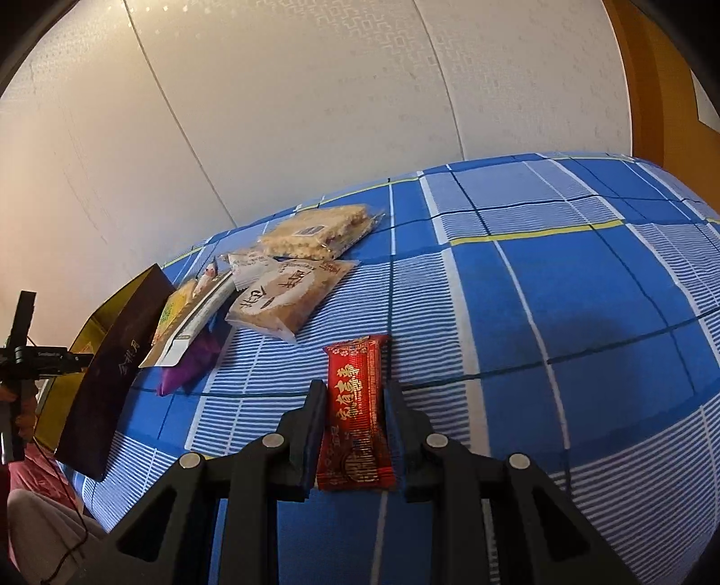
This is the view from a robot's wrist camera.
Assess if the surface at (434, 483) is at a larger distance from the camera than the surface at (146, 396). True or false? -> False.
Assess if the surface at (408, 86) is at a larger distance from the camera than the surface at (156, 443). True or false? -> True.
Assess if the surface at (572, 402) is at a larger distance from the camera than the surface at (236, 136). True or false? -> False.
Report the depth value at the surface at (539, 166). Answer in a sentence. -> Its depth is about 23.5 cm.
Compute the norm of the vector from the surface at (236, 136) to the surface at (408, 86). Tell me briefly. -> Around 25.9 cm, point to point.
